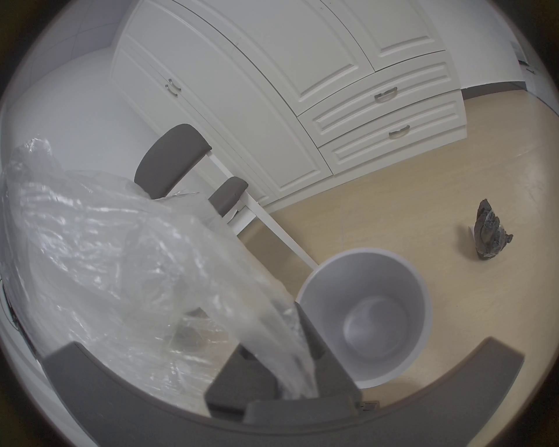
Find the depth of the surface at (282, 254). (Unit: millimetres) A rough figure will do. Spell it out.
seven hundred eighty millimetres
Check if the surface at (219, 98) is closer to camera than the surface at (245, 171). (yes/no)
yes
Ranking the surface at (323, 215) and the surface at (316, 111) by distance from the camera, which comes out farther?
the surface at (323, 215)
